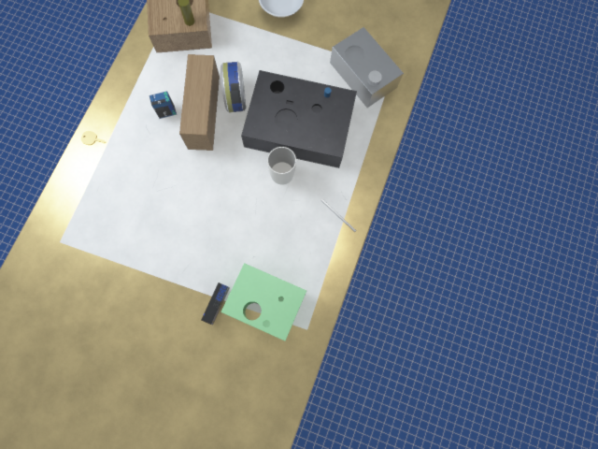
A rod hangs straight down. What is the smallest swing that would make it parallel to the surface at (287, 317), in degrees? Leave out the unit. 90
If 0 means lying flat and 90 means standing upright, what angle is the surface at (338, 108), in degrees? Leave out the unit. 0
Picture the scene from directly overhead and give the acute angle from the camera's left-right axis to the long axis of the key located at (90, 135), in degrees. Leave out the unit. 15
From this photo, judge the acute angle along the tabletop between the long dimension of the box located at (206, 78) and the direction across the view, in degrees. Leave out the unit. 88
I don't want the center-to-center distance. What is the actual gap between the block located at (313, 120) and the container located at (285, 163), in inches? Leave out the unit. 0.4
